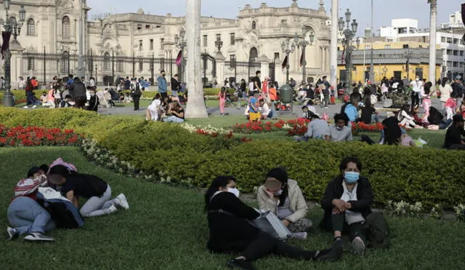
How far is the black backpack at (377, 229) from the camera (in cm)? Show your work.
Opposite edges: (375, 210), (380, 248)
True span ≈ 37.5 cm
Apparent span = √((380 - 375)² + (248 - 210)²) = 38 px
Focal length ≈ 660 px
Depth = focal length · true span / apparent span = 660 · 37.5 / 38 = 651.3 cm
